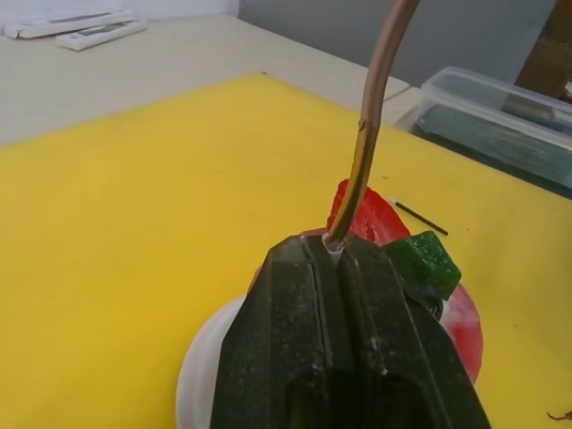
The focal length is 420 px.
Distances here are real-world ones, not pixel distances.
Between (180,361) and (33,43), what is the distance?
517 mm

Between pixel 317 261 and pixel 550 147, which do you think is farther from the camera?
pixel 550 147

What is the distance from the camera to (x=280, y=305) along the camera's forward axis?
0.06 meters

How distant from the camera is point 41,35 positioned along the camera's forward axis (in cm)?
54.1

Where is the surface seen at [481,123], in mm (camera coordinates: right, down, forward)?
(205, -96, 443)

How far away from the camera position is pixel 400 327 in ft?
0.20

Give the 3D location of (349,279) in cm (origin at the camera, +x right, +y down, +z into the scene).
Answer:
(1.0, 1.1, 7.0)

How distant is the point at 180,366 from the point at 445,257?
5.03 inches

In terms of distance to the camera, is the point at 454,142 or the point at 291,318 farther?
the point at 454,142

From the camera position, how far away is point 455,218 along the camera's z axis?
331 millimetres

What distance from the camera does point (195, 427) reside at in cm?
15.4

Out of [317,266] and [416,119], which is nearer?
[317,266]

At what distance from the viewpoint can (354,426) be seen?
0.06m

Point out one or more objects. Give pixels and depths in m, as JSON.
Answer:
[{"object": "match", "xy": [419, 217], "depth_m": 0.320}]

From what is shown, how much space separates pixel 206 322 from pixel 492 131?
0.38m

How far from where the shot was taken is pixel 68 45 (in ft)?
1.73

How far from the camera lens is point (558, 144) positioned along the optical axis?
16.28 inches
